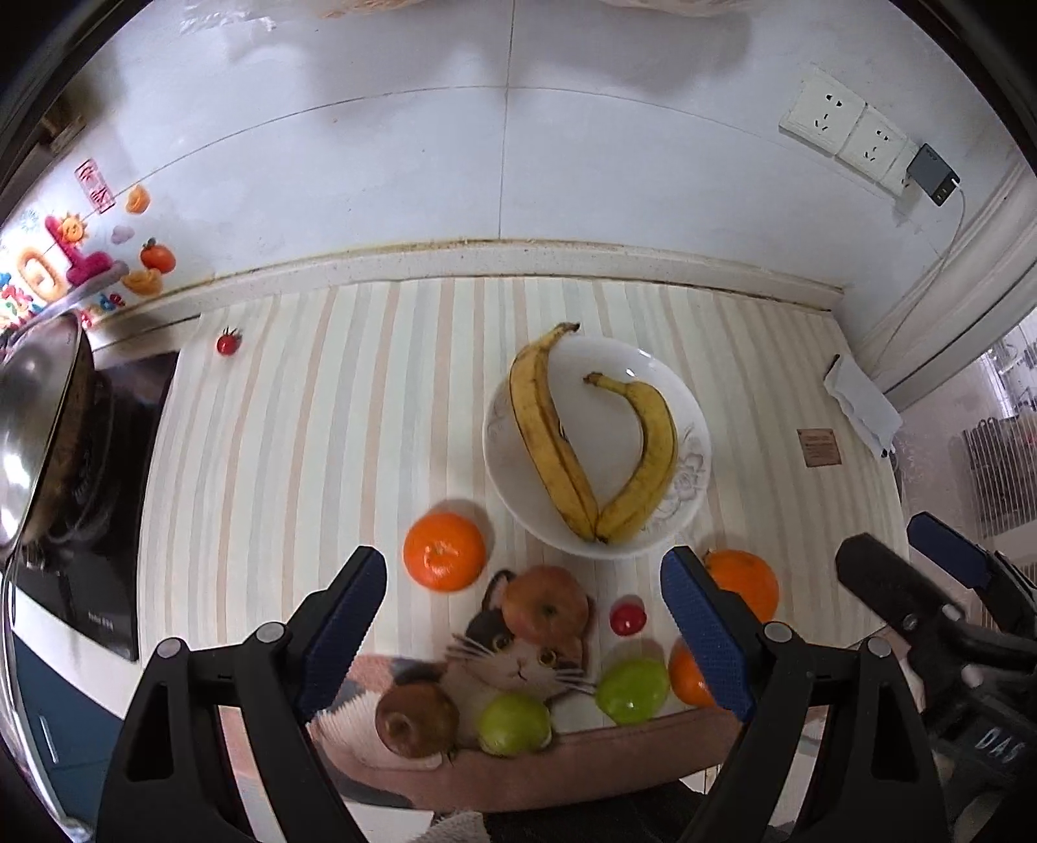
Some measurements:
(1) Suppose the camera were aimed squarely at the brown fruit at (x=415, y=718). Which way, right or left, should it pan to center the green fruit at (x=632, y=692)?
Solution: right
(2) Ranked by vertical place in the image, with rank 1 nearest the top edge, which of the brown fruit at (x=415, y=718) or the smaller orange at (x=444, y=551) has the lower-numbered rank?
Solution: the smaller orange
